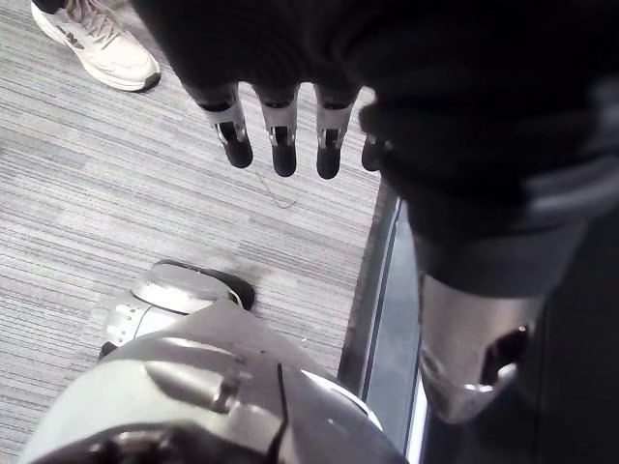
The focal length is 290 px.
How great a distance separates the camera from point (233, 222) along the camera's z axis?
0.579 m

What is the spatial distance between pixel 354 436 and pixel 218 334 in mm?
84

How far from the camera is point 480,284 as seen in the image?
0.070 meters

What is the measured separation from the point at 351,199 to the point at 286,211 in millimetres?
148

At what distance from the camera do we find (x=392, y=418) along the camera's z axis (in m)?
0.434

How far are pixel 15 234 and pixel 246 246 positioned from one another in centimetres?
38.0

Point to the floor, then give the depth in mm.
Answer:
(116, 212), 533 mm

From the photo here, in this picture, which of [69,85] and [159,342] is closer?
[159,342]

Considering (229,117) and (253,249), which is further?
(253,249)

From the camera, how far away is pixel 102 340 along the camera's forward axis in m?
0.494

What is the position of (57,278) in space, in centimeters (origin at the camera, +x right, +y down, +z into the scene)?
(-44.0, 6.4, 49.5)

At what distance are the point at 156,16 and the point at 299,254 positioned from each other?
536 mm

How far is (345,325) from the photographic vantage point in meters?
0.587

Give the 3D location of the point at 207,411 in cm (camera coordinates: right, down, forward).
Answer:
(-3.9, 6.0, 10.3)

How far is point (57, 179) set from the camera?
520mm

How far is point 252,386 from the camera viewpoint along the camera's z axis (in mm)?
116

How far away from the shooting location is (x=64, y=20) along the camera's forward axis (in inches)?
19.86

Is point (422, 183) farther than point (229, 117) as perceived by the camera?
No
